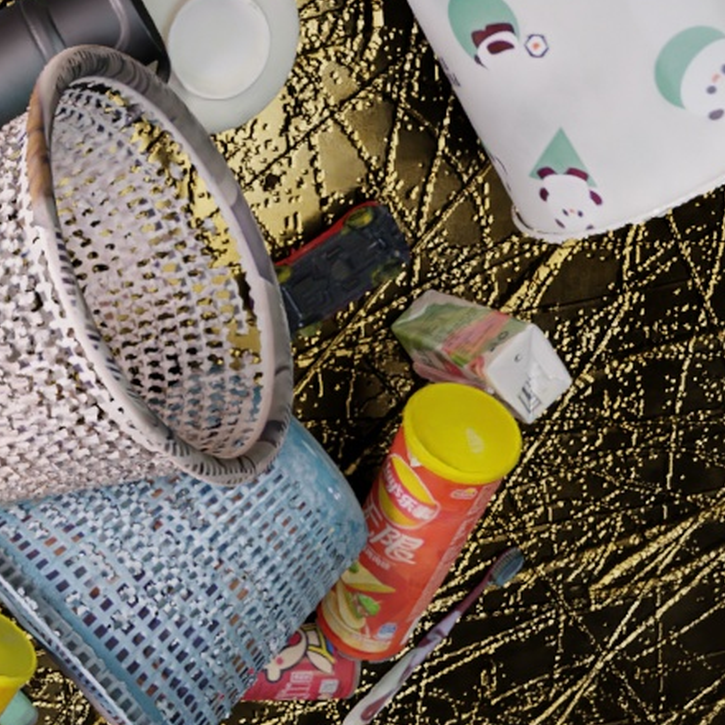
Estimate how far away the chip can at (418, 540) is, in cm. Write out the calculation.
Edges: (489, 394), (333, 649)
Physical size across the line of sight ≈ 18.9 cm
Size in the image = √((489 - 333)² + (649 - 394)²) = 299 px
Focal length ≈ 1510 px
Depth = focal length × physical size / size in the image = 1510 × 18.9 / 299 = 95.4 cm
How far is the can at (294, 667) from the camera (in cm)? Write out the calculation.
Edges: (246, 691), (354, 691)
Physical size across the line of sight ≈ 7.5 cm
Size in the image = 354 - 246 = 108 px
Depth = focal length × physical size / size in the image = 1510 × 7.5 / 108 = 104.9 cm
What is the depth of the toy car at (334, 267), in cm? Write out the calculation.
Edges: (282, 300), (399, 227)
Physical size across the line of sight ≈ 8.6 cm
Size in the image = √((399 - 282)² + (300 - 227)²) = 138 px
Depth = focal length × physical size / size in the image = 1510 × 8.6 / 138 = 94.1 cm
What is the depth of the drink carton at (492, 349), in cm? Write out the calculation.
Edges: (400, 315), (566, 390)
Physical size across the line of sight ≈ 11.4 cm
Size in the image = √((566 - 400)² + (390 - 315)²) = 182 px
Depth = focal length × physical size / size in the image = 1510 × 11.4 / 182 = 94.6 cm
